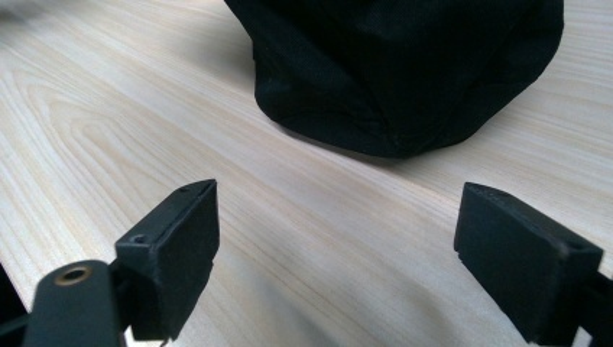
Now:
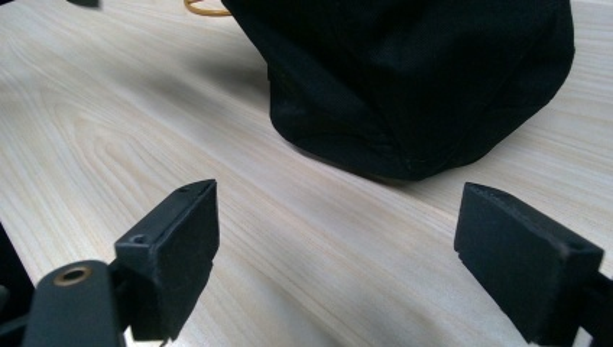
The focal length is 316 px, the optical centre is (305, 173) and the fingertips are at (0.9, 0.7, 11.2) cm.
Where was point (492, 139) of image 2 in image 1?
[480, 116]
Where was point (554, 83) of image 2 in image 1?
[542, 58]
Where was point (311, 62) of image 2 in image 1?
[296, 35]
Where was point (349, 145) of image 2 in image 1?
[335, 123]
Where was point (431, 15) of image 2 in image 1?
out of view
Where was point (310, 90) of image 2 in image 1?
[295, 65]
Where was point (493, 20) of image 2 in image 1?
out of view
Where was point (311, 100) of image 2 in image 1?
[296, 75]
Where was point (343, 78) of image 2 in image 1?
[329, 52]
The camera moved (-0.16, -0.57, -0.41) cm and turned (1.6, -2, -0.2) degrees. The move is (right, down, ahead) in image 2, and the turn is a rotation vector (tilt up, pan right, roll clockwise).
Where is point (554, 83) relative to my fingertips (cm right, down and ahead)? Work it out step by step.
In image 1: (542, 58)
Lens distortion: small
With the camera's turn undone = (542, 58) rotated by (-1.6, 2, 0.2) degrees = (558, 66)
Shift in y = 66 - 83 = -17 px
Pixels from centre = 66 - 173 = -107 px
Depth = (focal length * move down - pixels from centre * move ahead) / shift = (316 * (-0.57) - (-107) * (-0.41)) / (-17) = (-180.12 - 43.87) / (-17) = -223.99 / (-17) = 13.2 cm
Right of the camera = (x - centre x) * depth / focal length = (554 - 305) * 13.2 / 316 = 10.4 cm
Down from the camera = (y - centre y) * depth / focal length = (83 - 173) * 13.2 / 316 = -3.8 cm
From the fingertips = (right, down, depth) - fingertips = (10.4, -3.8, 13.2) - (0.9, 0.7, 11.2) = (9.5, -4.5, 2.0) cm
Would closing now pinch that exact spot? no
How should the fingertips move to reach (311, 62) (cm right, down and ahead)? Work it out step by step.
In image 1: (296, 35)
Lens distortion: small
With the camera's turn undone = (296, 35) rotated by (-1.6, 2, 0.2) degrees = (308, 45)
Shift in y = 45 - 62 = -17 px
Pixels from centre = 45 - 173 = -128 px
Depth = (focal length * move down - pixels from centre * move ahead) / shift = (316 * (-0.57) - (-128) * (-0.41)) / (-17) = (-180.12 - 52.48) / (-17) = -232.6 / (-17) = 13.7 cm
Right of the camera = (x - centre x) * depth / focal length = (311 - 305) * 13.7 / 316 = 0.3 cm
Down from the camera = (y - centre y) * depth / focal length = (62 - 173) * 13.7 / 316 = -4.8 cm
From the fingertips = (right, down, depth) - fingertips = (0.3, -4.8, 13.7) - (0.9, 0.7, 11.2) = (-0.6, -5.5, 2.5) cm
Would closing now pinch that exact spot? no
